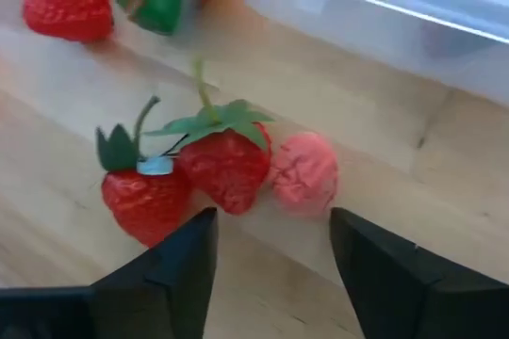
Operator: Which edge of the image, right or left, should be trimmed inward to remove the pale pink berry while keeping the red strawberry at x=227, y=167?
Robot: Right.
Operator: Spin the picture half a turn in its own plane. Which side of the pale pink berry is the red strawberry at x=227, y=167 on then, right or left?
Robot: Right.
